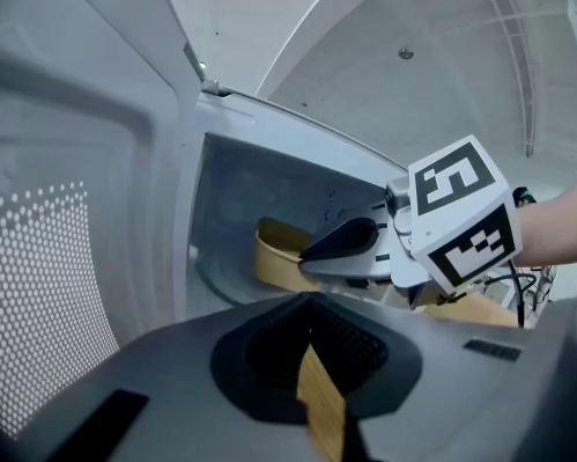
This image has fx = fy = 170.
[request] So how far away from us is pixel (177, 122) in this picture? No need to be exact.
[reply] 7cm
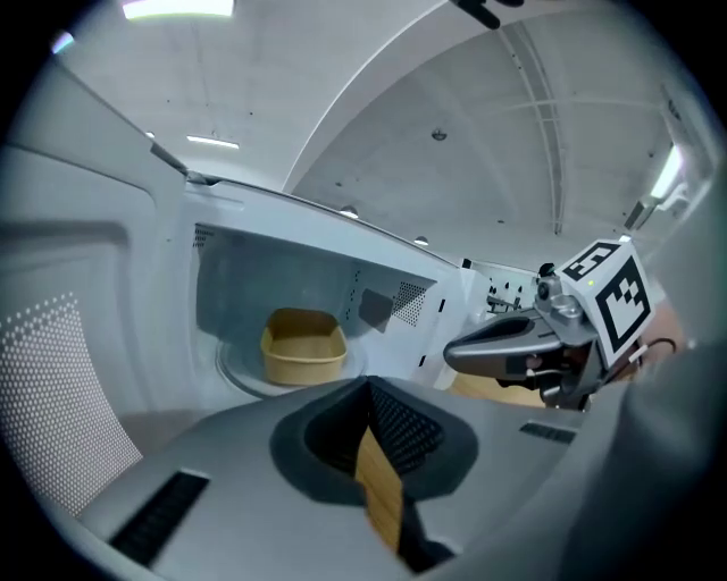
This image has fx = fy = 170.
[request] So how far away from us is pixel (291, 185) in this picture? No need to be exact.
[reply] 282cm
